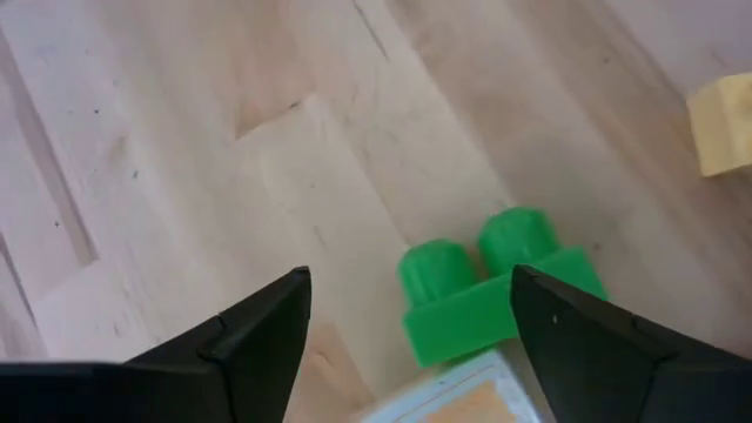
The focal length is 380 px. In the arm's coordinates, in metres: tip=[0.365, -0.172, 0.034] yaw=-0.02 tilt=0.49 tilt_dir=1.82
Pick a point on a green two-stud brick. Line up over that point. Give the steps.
Green two-stud brick: pixel (494, 288)
Spot straight below the gripper: (418, 278)
Error right in the image: about 0.025 m
Error up in the image: about -0.002 m
Image right, in the arm's axes = (cos(yaw), sin(yaw)) = (cos(-0.02), sin(-0.02)) = (1.000, -0.020)
Image up, in the arm's axes = (-sin(yaw), cos(yaw)) = (0.020, 1.000)
Move = error right * image right + error up * image up = 0.025 * (1.000, -0.020) + (-0.002) * (0.020, 1.000) = (0.025, -0.003) m
Goal = tip + move = (0.365, -0.172) + (0.025, -0.003) = (0.390, -0.175) m
Length of the move = sqrt(0.025^2 + (-0.003)^2) = 0.025 m
Already lined up (within 0.02 m)? 0.025 >= 0.02, so no
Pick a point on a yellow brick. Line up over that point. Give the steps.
Yellow brick: pixel (723, 106)
Spot straight below the gripper: (418, 278)
Error right in the image: about 0.106 m
Error up in the image: about 0.059 m
Image right, in the arm's axes = (cos(yaw), sin(yaw)) = (cos(-0.02), sin(-0.02)) = (1.000, -0.020)
Image up, in the arm's axes = (-sin(yaw), cos(yaw)) = (0.020, 1.000)
Move = error right * image right + error up * image up = 0.106 * (1.000, -0.020) + 0.059 * (0.020, 1.000) = (0.107, 0.057) m
Goal = tip + move = (0.365, -0.172) + (0.107, 0.057) = (0.472, -0.115) m
Length of the move = sqrt(0.107^2 + 0.057^2) = 0.121 m
Already lined up (within 0.02 m)? 0.121 >= 0.02, so no
